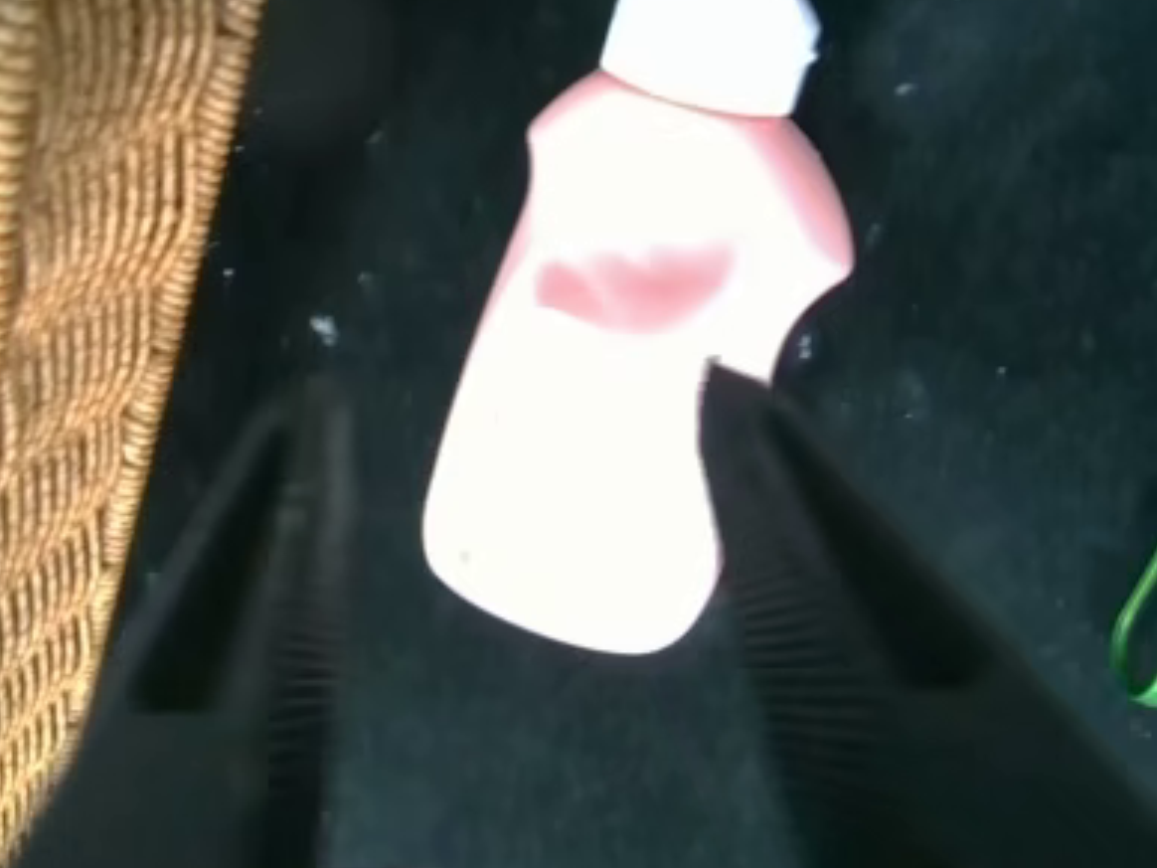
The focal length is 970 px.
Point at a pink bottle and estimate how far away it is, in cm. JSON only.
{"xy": [681, 237], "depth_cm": 14.3}
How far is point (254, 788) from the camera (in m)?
0.069
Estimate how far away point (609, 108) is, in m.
0.145
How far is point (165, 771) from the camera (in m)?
0.071
